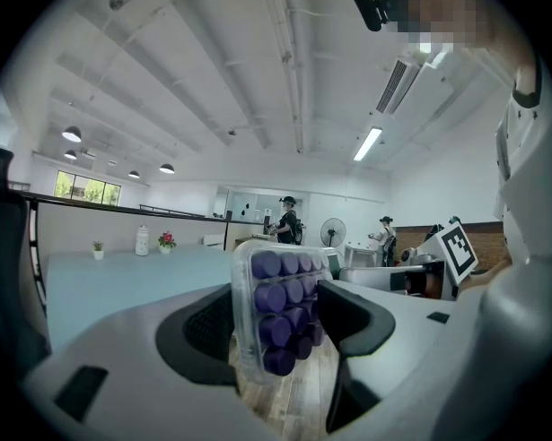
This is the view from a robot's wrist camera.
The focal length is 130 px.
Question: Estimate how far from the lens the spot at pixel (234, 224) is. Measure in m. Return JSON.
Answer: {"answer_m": 2.01}

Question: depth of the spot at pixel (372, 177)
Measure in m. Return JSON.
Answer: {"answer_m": 3.49}

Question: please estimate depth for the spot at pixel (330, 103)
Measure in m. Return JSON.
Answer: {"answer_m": 2.03}

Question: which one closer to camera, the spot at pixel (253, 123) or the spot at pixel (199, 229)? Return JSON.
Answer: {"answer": "spot at pixel (199, 229)"}

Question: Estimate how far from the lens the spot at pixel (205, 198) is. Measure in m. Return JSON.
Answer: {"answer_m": 4.60}

